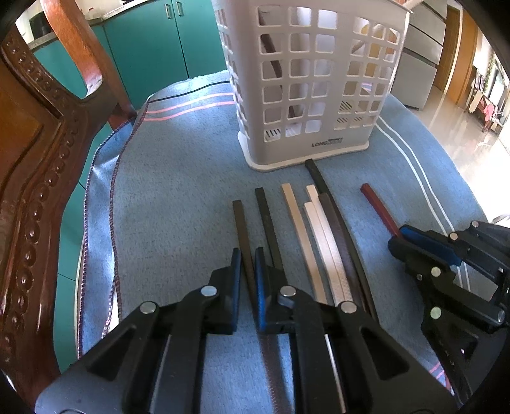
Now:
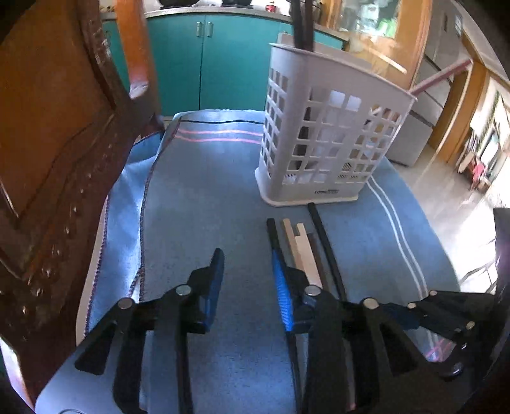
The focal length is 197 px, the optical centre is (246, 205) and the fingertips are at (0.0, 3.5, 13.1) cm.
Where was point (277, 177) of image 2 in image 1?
[256, 134]
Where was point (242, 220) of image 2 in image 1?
[226, 197]
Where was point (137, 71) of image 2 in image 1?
[89, 69]
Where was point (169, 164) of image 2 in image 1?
[137, 152]
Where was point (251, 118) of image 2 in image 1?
[225, 78]
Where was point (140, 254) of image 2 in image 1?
[114, 260]
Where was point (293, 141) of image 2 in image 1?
[259, 84]
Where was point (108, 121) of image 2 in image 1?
[55, 132]
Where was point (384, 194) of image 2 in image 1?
[401, 138]
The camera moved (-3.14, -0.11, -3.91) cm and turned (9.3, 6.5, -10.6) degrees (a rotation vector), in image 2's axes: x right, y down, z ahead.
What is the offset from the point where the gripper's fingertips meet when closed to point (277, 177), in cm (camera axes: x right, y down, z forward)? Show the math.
Same point in image 1: (256, 134)
Lens distortion: small
Without the rotation = (256, 134) rotated by (-9.3, -6.5, 10.6) degrees = (243, 169)
Disparity in x = 243 - 277 = -34 px
Pixels from centre = 243 - 246 = -3 px
Depth = (focal length * move right - pixels from centre * move ahead) / disparity = (197 * (-3.14) - (-3) * (-3.91)) / (-34) = (-618.58 - 11.73) / (-34) = -630.31 / (-34) = 18.5 cm
Right of the camera ≈ 3.0 cm
Down from the camera ≈ -2.8 cm
From the fingertips = (right, down, depth) - fingertips = (3.0, -2.8, 18.5) - (0.0, 3.5, 13.1) = (3.0, -6.3, 5.4) cm
Between the fingers? no
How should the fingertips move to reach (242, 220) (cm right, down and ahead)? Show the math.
Same point in image 1: (226, 197)
Lens distortion: small
Without the rotation = (226, 197) rotated by (-9.3, -6.5, 10.6) degrees = (202, 223)
Disparity in x = 202 - 242 = -40 px
Pixels from centre = 202 - 246 = -44 px
Depth = (focal length * move right - pixels from centre * move ahead) / disparity = (197 * (-3.14) - (-44) * (-3.91)) / (-40) = (-618.58 - 172.04) / (-40) = -790.62 / (-40) = 19.8 cm
Right of the camera = (x - centre x) * depth / focal length = (242 - 246) * 19.8 / 197 = -0.4 cm
Down from the camera = (y - centre y) * depth / focal length = (220 - 205) * 19.8 / 197 = 1.5 cm
From the fingertips = (right, down, depth) - fingertips = (-0.4, 1.5, 19.8) - (0.0, 3.5, 13.1) = (-0.4, -2.0, 6.7) cm
Between the fingers? no
